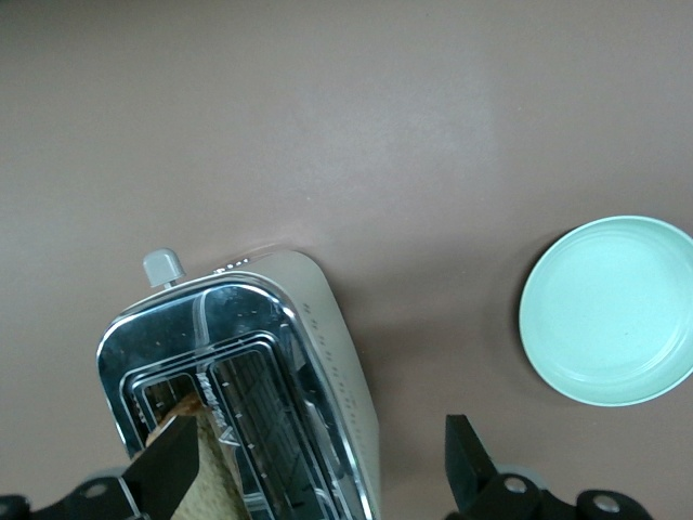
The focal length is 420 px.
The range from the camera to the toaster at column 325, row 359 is 30 centimeters.
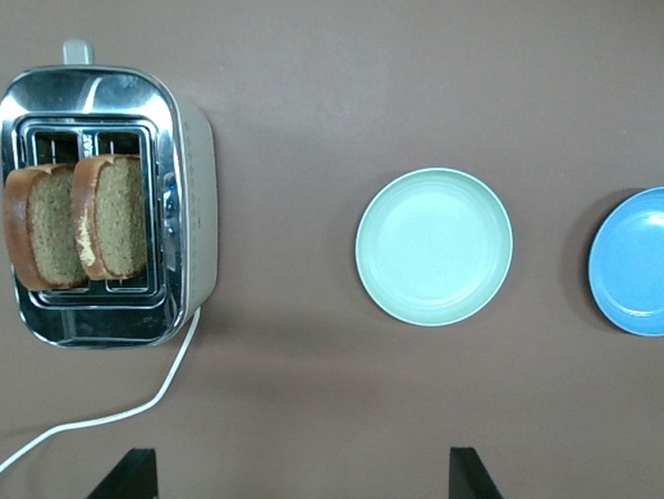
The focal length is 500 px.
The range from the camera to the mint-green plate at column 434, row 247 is 64 centimeters.
